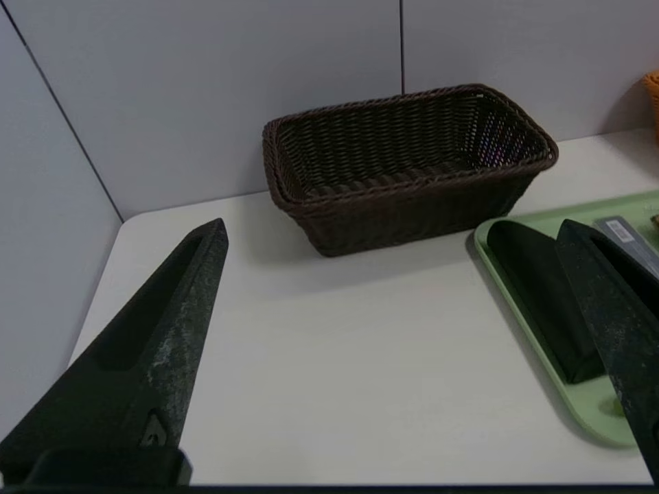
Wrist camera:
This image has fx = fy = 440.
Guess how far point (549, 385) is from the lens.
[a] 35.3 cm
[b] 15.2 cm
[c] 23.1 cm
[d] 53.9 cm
[a]
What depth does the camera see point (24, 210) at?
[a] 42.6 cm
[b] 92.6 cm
[a]
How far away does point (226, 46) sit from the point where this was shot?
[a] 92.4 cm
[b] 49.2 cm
[b]
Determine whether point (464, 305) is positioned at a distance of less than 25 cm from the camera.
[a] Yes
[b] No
[b]
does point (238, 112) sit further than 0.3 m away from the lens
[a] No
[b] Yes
[b]
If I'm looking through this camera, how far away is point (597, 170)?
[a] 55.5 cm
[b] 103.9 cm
[a]
